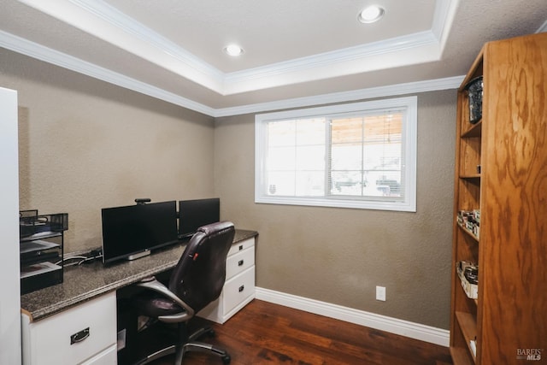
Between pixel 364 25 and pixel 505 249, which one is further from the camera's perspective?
pixel 364 25

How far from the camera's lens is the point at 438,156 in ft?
7.25

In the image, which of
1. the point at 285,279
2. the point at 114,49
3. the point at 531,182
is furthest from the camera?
the point at 285,279

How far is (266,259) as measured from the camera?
2979 millimetres

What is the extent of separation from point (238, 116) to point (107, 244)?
2.00 metres

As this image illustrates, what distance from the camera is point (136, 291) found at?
222 centimetres

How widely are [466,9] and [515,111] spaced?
58 cm

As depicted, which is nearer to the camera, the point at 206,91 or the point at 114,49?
the point at 114,49

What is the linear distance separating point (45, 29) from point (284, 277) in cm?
285

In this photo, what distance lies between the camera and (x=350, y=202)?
2527 mm

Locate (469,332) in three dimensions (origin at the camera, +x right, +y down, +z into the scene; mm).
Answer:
(1334, 1017, 1701)

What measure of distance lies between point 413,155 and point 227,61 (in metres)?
1.90

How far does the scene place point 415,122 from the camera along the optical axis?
2273mm

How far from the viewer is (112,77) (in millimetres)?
2090

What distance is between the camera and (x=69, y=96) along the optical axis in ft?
6.10

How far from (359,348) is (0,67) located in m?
3.27

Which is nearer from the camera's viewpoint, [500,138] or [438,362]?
[500,138]

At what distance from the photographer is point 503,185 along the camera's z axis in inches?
49.4

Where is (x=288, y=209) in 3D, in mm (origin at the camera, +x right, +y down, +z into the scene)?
(170, 311, 2848)

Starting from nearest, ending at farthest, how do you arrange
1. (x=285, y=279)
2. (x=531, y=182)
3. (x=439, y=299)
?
(x=531, y=182), (x=439, y=299), (x=285, y=279)

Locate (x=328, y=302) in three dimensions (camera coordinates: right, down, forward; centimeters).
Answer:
(58, 127, 265)

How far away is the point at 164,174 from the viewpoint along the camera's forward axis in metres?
2.61

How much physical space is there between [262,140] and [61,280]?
219 cm
